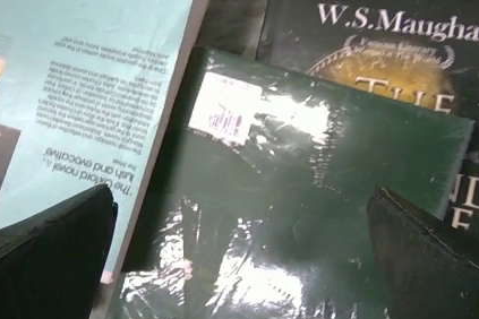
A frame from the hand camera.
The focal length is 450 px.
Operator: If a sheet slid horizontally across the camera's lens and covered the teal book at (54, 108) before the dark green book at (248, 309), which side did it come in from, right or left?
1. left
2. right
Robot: 1. left
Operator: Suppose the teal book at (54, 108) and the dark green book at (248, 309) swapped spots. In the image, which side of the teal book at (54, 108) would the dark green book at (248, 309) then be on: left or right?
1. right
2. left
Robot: 2. left
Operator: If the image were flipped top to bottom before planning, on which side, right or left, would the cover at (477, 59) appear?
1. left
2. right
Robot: 2. right
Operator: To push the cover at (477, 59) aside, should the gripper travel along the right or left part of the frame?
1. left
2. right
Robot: 2. right
